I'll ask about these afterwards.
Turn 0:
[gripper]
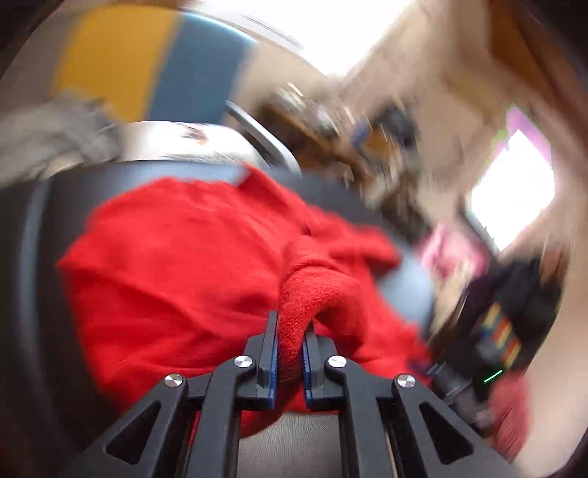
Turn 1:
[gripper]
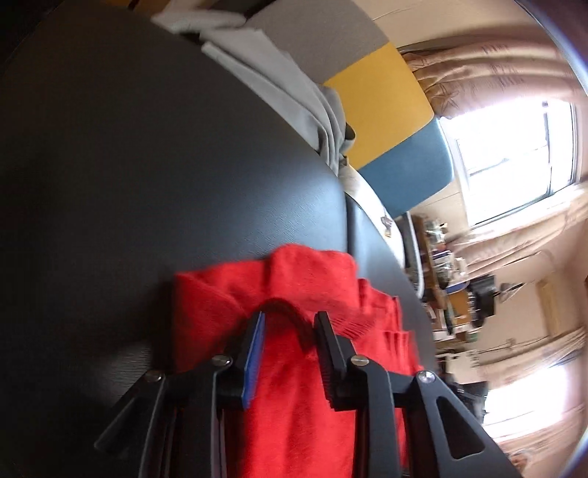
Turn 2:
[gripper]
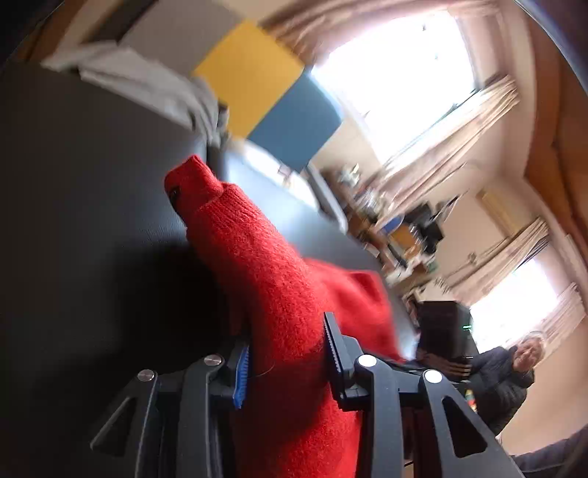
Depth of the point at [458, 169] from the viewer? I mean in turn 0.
80.5 inches
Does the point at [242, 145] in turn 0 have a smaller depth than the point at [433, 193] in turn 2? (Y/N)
Y
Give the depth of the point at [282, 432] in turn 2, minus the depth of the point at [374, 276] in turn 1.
-11.3 inches
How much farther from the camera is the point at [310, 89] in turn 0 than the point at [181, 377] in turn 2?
46.7 inches
